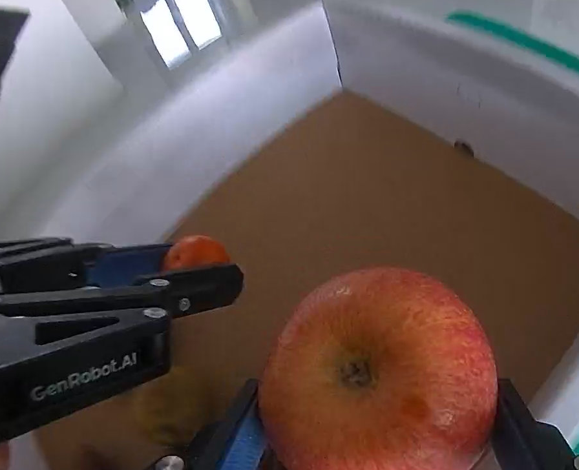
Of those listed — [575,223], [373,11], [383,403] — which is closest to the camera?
[383,403]

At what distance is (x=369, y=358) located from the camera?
3.47 inches

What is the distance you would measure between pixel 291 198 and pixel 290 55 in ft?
0.383

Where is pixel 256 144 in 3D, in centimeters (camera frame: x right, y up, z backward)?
(-3.0, 7.8, -33.6)

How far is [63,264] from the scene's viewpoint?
0.164 meters

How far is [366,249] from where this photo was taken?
27.0 centimetres

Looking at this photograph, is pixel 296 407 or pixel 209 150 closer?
pixel 296 407

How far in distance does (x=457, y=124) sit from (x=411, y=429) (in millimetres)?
260

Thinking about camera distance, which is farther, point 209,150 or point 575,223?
point 209,150

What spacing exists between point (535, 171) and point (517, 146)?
0.071ft

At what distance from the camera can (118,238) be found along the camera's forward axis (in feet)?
0.926

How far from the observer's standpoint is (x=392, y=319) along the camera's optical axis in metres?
0.089

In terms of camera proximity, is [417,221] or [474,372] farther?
[417,221]

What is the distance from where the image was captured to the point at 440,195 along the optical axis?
0.273 metres

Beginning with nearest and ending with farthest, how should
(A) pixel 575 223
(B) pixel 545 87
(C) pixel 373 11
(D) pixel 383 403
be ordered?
(D) pixel 383 403, (B) pixel 545 87, (A) pixel 575 223, (C) pixel 373 11

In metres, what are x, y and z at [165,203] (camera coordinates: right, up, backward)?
(-0.097, 0.026, -0.300)

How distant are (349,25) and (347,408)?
30.6cm

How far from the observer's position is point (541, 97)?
0.194 m

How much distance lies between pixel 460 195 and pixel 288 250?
0.430 feet

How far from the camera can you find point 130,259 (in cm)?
18.6

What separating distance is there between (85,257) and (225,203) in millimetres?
171

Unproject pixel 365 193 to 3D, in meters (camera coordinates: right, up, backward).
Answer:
(0.056, 0.032, -0.296)

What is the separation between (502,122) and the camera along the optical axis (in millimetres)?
236
